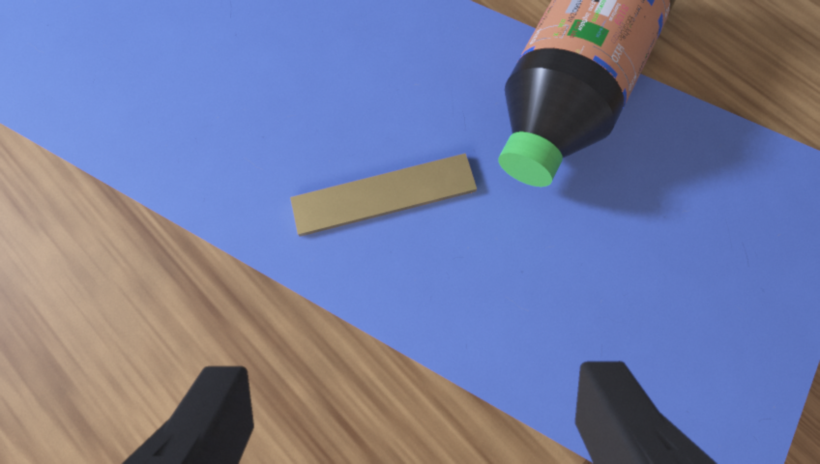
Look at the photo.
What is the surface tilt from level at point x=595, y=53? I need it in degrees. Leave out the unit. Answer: 9
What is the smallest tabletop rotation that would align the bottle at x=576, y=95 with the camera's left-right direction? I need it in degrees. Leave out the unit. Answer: 61
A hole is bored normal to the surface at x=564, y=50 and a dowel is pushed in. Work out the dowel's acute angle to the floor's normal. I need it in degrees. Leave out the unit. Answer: 17
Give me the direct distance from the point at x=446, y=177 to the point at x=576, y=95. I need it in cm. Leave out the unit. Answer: 8.4
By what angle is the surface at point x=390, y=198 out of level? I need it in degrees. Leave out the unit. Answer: 0
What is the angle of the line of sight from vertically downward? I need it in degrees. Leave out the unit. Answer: 17
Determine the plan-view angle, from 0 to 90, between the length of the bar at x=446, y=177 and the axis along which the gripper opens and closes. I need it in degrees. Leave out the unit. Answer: 14
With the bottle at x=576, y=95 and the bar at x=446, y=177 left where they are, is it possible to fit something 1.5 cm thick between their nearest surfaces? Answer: yes
